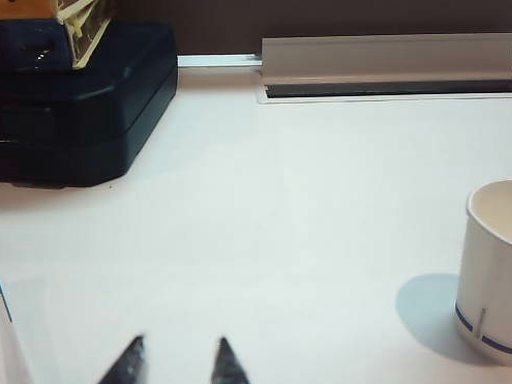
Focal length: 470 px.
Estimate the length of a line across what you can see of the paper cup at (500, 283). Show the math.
Real span ~ 10.3 cm
Endpoints: (500, 180), (500, 363)
Apparent span = 363 - 180 = 183 px
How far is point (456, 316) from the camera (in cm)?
28.6
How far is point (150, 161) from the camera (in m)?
0.47
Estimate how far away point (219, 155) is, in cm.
48.3
